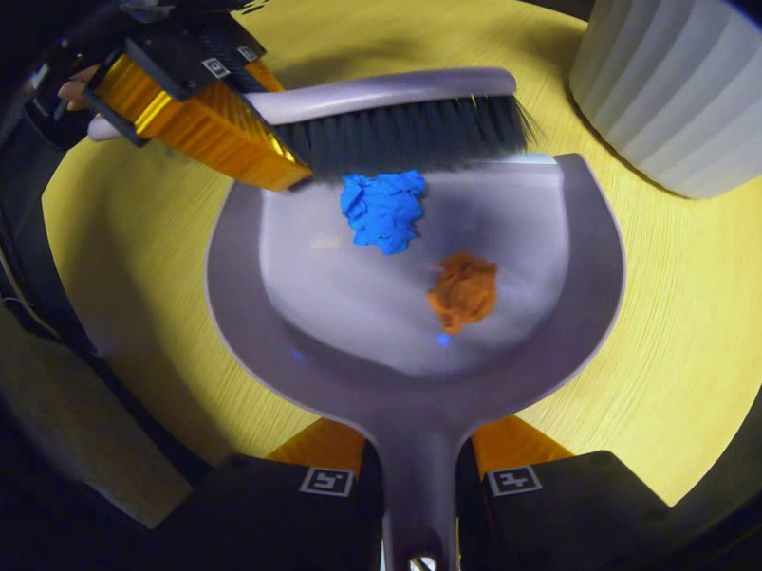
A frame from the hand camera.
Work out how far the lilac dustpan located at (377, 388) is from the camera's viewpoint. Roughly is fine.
About 13 centimetres.
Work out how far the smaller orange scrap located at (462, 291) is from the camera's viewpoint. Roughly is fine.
About 15 centimetres.
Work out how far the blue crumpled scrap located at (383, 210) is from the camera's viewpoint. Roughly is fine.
About 16 centimetres.
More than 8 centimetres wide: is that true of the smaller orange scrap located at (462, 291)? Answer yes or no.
No.
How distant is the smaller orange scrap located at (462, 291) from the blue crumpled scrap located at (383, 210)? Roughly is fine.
About 7 centimetres.
